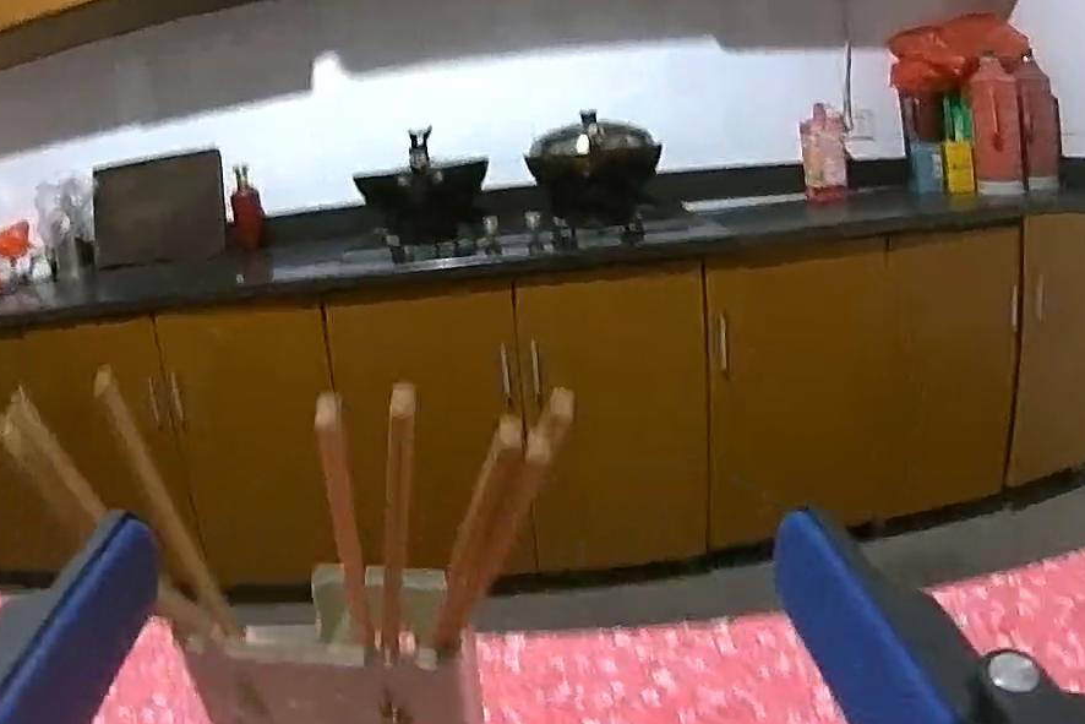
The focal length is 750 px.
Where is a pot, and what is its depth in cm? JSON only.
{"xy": [596, 164], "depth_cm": 159.8}
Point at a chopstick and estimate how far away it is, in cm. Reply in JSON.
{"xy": [181, 546], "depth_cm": 28.6}
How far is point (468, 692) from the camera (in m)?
0.292
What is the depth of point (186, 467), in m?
1.564
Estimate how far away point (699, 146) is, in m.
1.924
